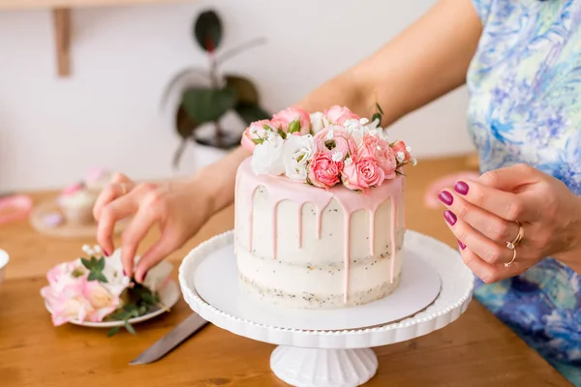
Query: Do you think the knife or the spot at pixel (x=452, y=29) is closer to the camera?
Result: It's the knife.
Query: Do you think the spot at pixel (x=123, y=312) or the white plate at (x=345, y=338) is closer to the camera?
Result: It's the white plate at (x=345, y=338).
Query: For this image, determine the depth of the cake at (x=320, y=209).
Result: Its depth is about 42.1 inches.
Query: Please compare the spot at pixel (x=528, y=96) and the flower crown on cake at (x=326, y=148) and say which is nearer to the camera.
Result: I'd say the flower crown on cake at (x=326, y=148).
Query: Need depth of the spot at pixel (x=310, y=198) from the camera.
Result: It's roughly 42.0 inches from the lens.
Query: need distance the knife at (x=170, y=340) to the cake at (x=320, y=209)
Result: 9.2 inches
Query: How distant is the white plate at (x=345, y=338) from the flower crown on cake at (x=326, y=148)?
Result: approx 7.0 inches
